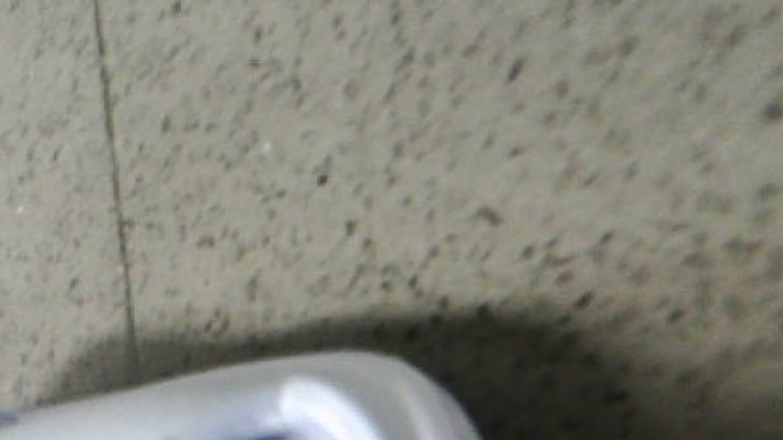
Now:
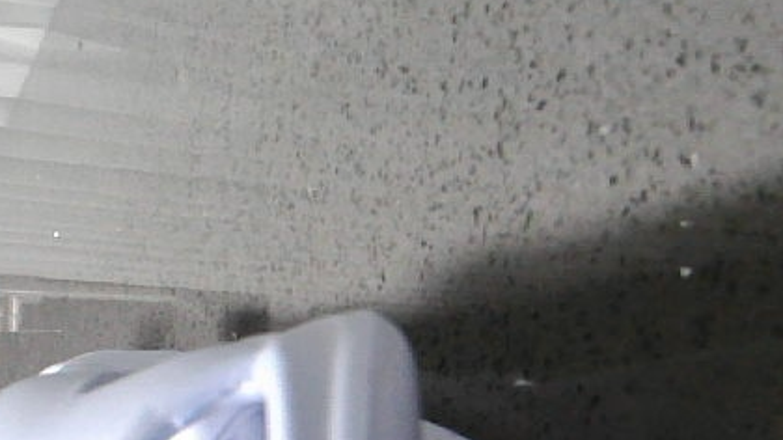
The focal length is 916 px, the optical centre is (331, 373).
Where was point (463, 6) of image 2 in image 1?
out of view
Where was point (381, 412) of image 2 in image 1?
moved
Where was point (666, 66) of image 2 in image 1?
out of view
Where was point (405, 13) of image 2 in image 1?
out of view
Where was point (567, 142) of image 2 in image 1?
out of view
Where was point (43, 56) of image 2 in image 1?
out of view
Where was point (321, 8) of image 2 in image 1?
out of view
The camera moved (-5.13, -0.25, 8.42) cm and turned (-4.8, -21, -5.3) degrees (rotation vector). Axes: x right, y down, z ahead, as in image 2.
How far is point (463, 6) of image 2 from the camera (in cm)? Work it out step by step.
In image 1: out of view, so can't triangulate
Estimated depth ~ 21.4 cm
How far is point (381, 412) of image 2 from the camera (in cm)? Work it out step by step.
In image 1: it moved, so can't triangulate
Estimated depth ~ 9.2 cm
